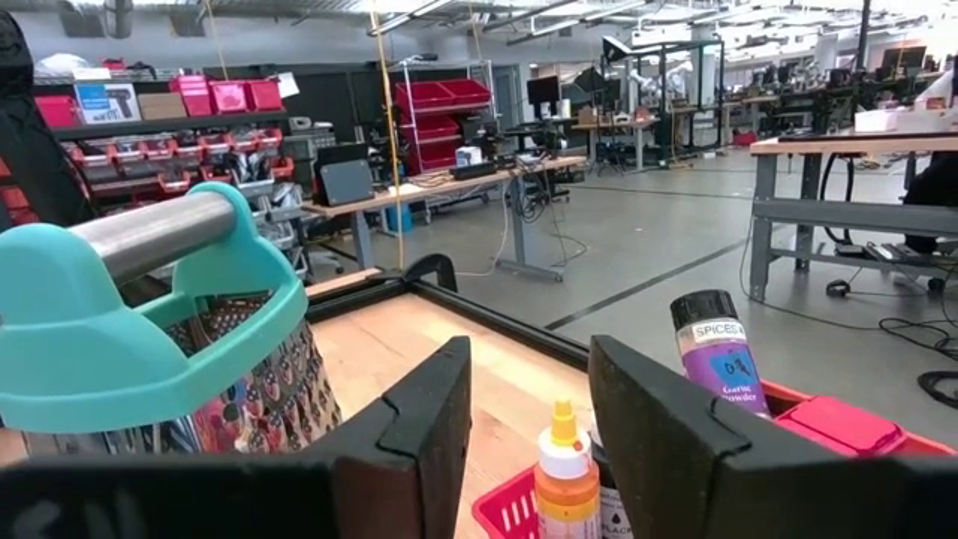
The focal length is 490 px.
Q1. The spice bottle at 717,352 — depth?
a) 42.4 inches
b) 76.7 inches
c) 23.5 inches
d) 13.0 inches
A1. d

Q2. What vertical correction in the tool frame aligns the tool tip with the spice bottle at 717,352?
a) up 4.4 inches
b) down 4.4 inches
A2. b

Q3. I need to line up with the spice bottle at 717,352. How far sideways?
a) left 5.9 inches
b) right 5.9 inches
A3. b

